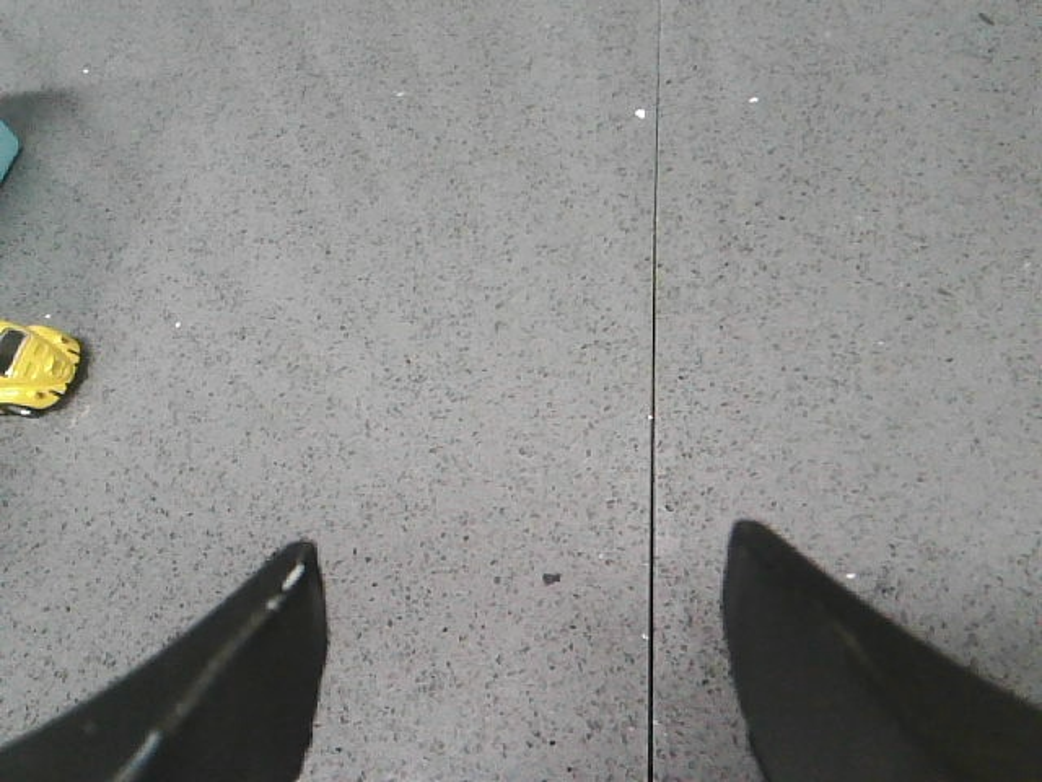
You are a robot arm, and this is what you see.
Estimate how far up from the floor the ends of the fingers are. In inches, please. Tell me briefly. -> The tips are 8.0 in up.
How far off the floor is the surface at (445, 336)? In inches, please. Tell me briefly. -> Its height is 0.0 in.
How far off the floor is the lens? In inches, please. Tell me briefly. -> The camera is at 12.6 in.
